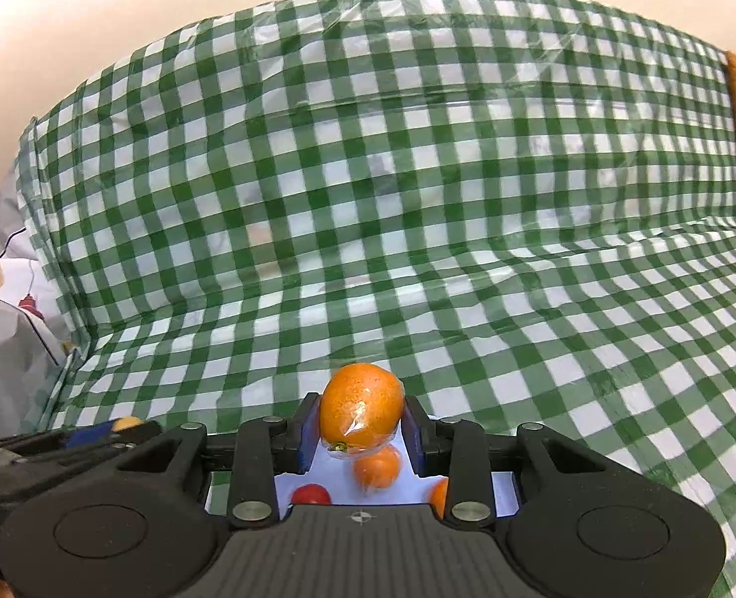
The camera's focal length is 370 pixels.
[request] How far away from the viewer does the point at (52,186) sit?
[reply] 16.4 inches
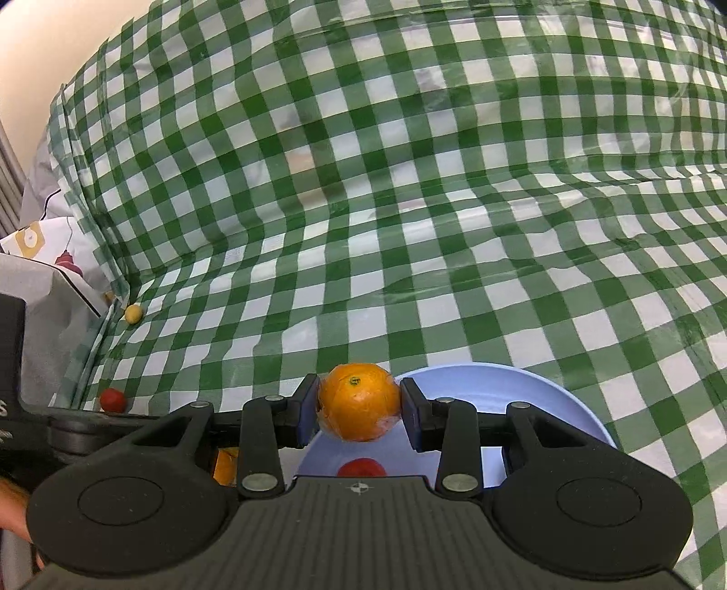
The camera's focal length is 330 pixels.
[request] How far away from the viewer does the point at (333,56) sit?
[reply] 12.7 inches
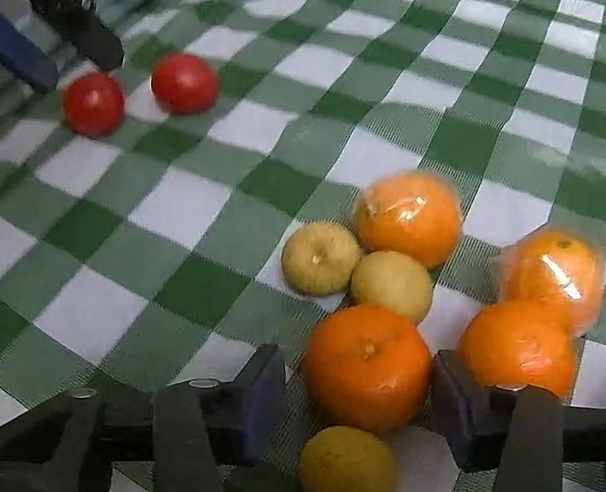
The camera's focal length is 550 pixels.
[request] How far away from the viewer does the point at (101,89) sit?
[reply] 9.7 inches
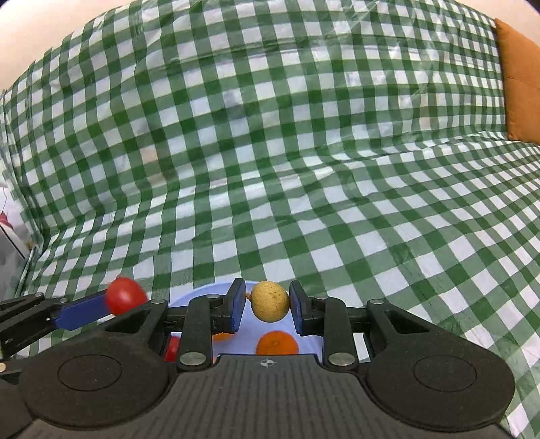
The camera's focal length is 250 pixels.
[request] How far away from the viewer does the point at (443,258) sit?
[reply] 10.3 inches
